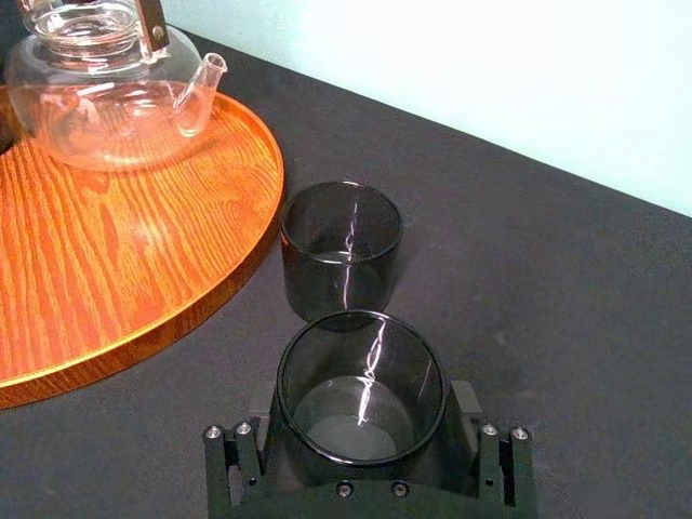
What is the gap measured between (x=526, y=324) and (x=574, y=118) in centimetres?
20.2

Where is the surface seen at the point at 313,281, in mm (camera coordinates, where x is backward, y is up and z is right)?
(-218, -8, -18)

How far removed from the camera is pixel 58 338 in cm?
22.8

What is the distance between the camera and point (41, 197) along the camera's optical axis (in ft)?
1.008

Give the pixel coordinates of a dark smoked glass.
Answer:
(363, 372)

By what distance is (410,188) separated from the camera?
33.7 centimetres

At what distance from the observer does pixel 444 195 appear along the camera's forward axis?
0.333 m

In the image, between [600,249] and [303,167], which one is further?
[303,167]

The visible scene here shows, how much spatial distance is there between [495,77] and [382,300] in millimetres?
244

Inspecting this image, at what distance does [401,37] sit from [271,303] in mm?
285

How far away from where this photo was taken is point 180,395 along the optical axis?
212 millimetres

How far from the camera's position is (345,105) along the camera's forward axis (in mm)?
423

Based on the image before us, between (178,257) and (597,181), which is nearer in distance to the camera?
(178,257)

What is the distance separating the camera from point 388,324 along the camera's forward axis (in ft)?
0.621

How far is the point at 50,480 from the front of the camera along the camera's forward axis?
18.3 centimetres

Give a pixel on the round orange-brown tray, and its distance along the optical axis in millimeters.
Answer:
[130, 249], 276 millimeters

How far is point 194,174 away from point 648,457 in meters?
0.337

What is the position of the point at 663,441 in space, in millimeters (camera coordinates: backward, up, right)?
(-208, -87, 155)

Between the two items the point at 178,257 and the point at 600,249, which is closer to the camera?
the point at 178,257
